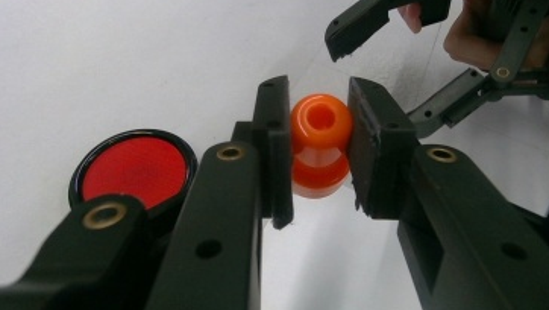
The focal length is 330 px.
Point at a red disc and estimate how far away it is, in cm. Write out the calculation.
Position in the image: (138, 169)
Opposite edges: (89, 164), (185, 178)
Size in pixels = sqrt((185 - 89)**2 + (178 - 164)**2) = 97 px
Physical size ~ 5.6 cm
Distance from the camera = focal length * physical size / size in pixels = 330 * 5.6 / 97 = 19.1 cm
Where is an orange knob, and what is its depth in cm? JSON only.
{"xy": [320, 116], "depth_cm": 10.8}
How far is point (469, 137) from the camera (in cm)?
24.5
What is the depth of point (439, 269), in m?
0.07
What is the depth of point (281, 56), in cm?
28.0
